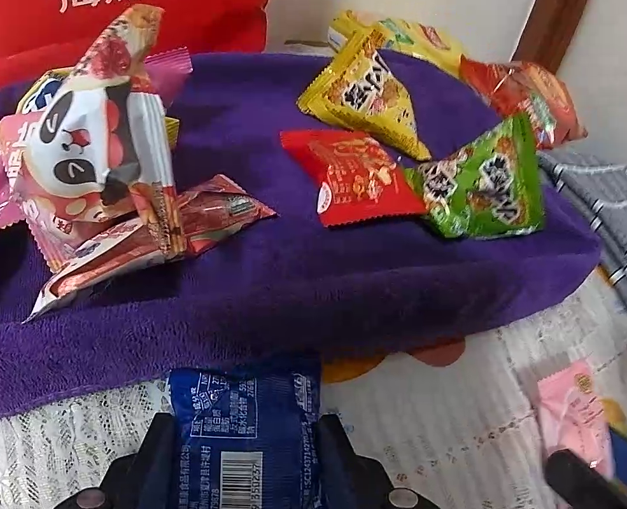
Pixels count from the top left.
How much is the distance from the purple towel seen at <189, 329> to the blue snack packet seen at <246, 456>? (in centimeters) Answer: 4.0 centimeters
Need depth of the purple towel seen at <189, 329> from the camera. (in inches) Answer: 4.1 inches
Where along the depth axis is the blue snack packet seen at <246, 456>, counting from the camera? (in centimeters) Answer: 9.6 centimeters
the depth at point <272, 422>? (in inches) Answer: 4.1 inches
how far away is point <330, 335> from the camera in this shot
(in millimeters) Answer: 129 millimeters
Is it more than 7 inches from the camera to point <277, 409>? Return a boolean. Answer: false
